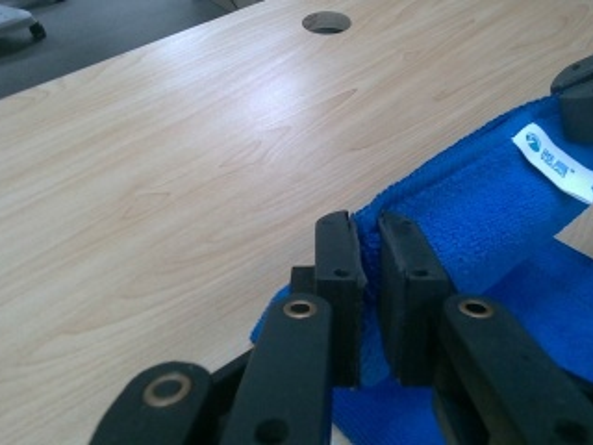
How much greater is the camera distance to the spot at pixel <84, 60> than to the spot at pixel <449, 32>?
About 44.0 inches further away.
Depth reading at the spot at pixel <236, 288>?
Looks like 8.6 inches.
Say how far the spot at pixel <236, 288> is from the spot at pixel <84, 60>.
About 63.1 inches, straight-line.
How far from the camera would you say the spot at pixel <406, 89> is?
Maybe 12.8 inches.
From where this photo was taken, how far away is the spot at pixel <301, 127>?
11.8 inches from the camera.
